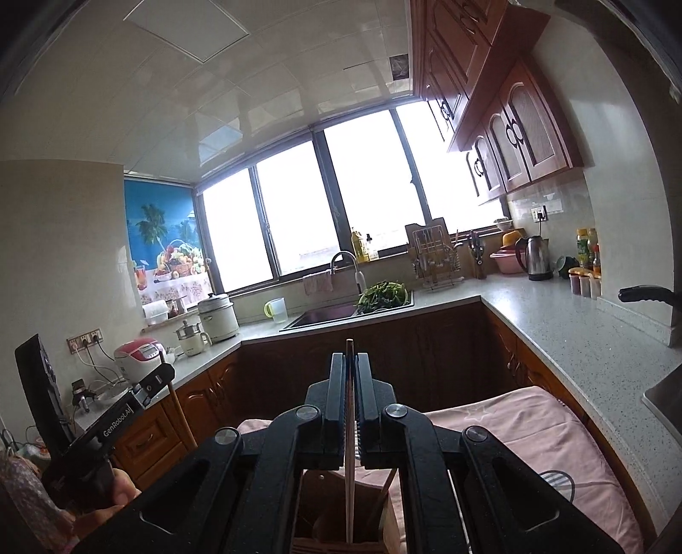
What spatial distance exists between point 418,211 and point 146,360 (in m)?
2.031

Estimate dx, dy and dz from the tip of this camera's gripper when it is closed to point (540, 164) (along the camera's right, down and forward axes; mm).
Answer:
(702, -501, 545)

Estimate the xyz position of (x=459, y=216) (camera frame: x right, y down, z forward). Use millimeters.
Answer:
(855, -579, 1809)

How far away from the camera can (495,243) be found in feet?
5.075

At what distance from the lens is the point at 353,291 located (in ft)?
6.153

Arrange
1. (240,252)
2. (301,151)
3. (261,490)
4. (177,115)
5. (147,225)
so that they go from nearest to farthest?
(261,490)
(177,115)
(147,225)
(301,151)
(240,252)

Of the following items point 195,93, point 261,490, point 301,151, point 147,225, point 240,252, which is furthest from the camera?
point 240,252

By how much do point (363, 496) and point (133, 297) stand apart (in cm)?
183.4

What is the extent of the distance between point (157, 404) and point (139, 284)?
1.086 meters

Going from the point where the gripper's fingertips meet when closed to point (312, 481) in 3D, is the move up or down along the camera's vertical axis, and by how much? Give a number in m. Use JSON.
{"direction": "down", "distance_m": 0.181}

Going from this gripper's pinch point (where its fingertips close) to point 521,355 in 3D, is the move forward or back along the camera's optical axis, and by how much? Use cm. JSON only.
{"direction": "forward", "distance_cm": 58.5}

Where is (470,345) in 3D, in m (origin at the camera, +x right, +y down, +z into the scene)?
(0.637, 0.275, 1.228)

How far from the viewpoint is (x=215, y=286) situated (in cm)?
236.0

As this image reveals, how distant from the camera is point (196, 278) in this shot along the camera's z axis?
2132 millimetres

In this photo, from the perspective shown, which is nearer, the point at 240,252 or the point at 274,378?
the point at 274,378

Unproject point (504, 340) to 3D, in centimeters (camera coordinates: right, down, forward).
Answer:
(62.2, 18.8, 88.7)

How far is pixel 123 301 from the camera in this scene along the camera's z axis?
4.095ft

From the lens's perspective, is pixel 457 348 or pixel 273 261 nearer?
pixel 457 348

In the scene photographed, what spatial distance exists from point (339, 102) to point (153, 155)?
58.69 inches

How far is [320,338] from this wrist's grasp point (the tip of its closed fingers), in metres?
1.311

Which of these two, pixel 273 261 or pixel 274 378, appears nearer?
pixel 274 378

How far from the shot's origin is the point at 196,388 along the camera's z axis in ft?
3.701

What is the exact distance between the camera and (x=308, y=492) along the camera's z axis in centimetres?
24.3

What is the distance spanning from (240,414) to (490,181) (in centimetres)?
202.0

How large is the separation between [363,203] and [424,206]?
47.8 cm

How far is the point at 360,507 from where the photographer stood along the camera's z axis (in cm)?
22.8

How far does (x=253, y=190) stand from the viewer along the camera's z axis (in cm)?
214.8
